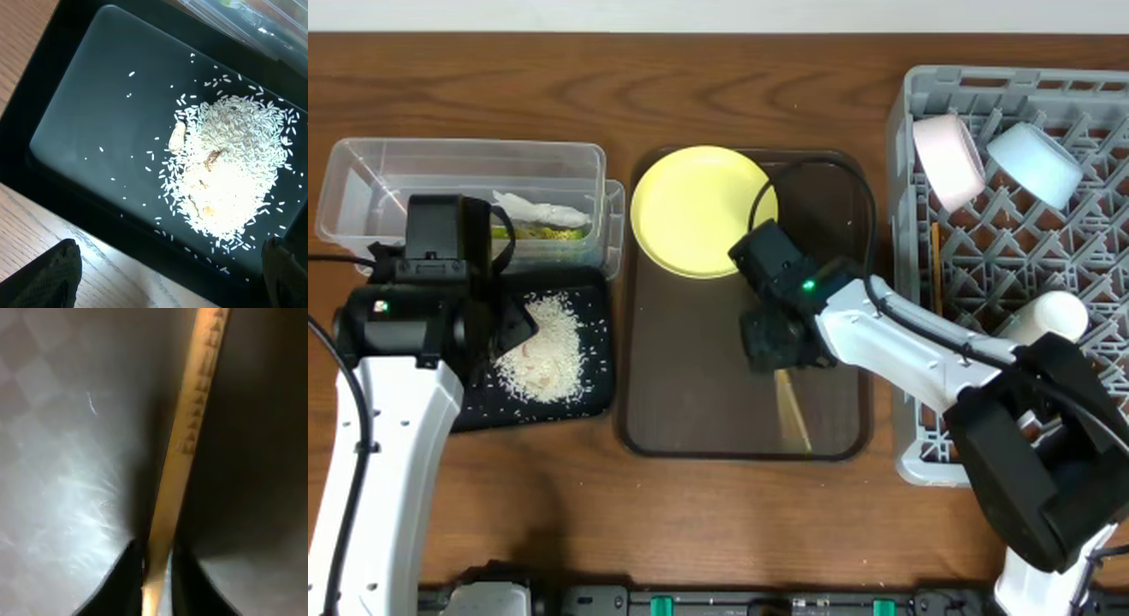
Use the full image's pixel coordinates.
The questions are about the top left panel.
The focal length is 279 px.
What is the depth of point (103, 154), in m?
0.256
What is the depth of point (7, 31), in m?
0.256
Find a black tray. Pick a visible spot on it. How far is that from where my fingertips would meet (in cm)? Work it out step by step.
Where the fingertips would meet: pixel (166, 253), depth ≈ 9.5 cm
Black tray: pixel (82, 111), depth ≈ 25.4 cm
Forward = object depth - fingertip depth = 25.4 - 9.5 = 15.9 cm
Right of the fingertips ≈ -7.8 cm
Down from the fingertips ≈ -7.3 cm
Total distance = sqrt(forward^2 + right^2 + down^2) = sqrt(15.9^2 + (-7.8)^2 + (-7.3)^2) = 19.2 cm
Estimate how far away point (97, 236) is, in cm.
22.0
